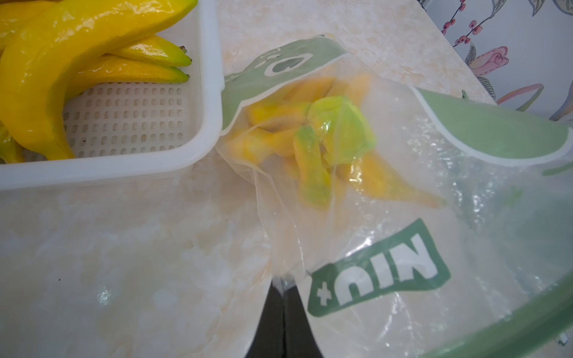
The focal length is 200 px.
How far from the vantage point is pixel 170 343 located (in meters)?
0.175

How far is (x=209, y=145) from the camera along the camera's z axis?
13.6 centimetres

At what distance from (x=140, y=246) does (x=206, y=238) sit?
61 mm

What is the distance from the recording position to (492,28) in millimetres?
454

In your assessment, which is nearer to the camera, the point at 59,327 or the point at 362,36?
the point at 59,327

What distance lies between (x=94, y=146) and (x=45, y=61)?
0.089 meters

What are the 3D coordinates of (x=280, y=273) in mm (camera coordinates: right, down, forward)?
(-3, 98, 211)

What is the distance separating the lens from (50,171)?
11.1 centimetres

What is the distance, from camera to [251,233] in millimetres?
221

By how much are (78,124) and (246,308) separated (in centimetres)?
25.7

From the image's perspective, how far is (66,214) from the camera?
7.57 inches

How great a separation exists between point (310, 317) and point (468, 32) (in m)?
0.694

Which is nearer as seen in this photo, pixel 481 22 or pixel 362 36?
pixel 362 36

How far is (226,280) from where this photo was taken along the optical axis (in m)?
0.201

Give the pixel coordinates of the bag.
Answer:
(403, 216)

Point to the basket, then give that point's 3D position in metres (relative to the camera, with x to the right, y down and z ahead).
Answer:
[108,167], at (-0.103, -0.003, 0.118)

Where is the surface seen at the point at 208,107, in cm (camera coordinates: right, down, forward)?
(-5.5, -4.5, 14.6)

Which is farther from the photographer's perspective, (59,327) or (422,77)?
(422,77)

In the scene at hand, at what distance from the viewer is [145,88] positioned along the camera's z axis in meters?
0.251
